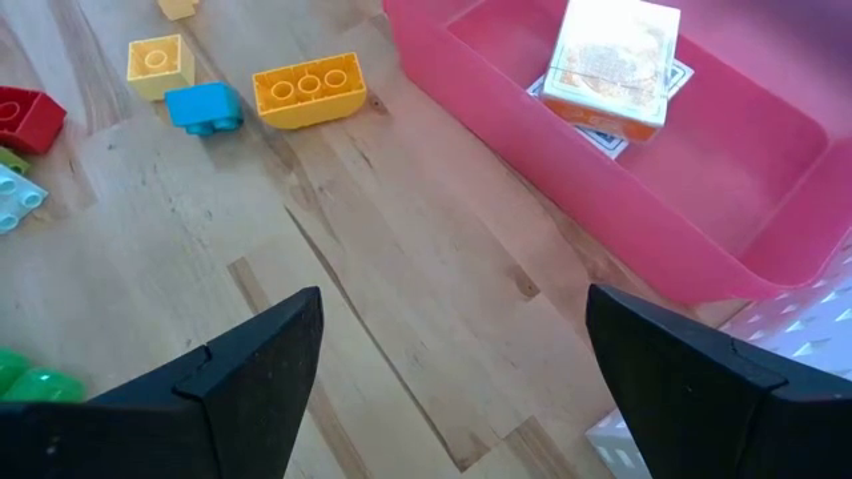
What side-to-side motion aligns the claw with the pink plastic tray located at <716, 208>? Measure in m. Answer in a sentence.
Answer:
The side offset from the fingertips to the pink plastic tray located at <716, 208> works out to 0.160 metres to the right.
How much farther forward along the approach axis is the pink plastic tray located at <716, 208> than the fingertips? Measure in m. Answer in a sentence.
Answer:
Counting only the direction the gripper points, the pink plastic tray located at <716, 208> is ahead of the jaw tips by 0.146 metres.
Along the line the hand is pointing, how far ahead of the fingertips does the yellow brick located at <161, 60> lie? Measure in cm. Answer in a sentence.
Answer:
Ignoring sideways offset, the yellow brick located at <161, 60> is ahead of the fingertips along the tool axis by 19.3 centimetres.
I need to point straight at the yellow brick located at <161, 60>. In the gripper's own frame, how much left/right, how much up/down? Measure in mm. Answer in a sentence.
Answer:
In the end effector's frame, pointing the fingers straight at the yellow brick located at <161, 60> calls for a shift of 174 millimetres to the left and 66 millimetres up.
